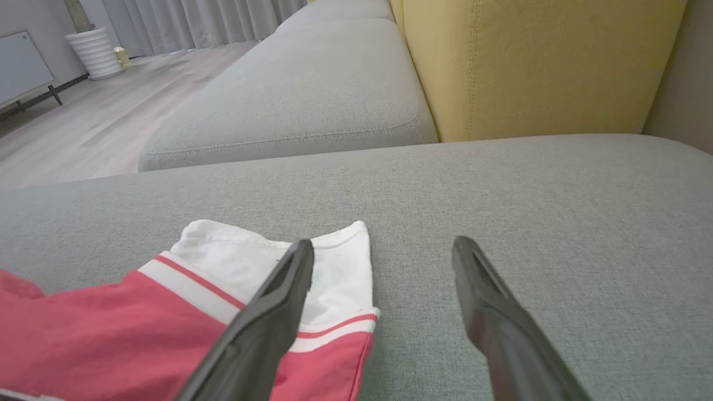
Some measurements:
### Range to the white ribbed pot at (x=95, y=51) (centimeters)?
The camera is 296.9 centimeters from the white ribbed pot at (x=95, y=51).

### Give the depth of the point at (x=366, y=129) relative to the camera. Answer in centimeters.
It's about 59.5 centimeters away.

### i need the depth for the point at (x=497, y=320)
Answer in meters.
Approximately 0.076 meters.

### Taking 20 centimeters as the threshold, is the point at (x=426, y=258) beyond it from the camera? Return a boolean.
true

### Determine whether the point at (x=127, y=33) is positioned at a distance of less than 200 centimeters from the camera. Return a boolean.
false

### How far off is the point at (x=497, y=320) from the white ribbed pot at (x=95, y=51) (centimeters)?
Best guess: 383.8 centimeters.

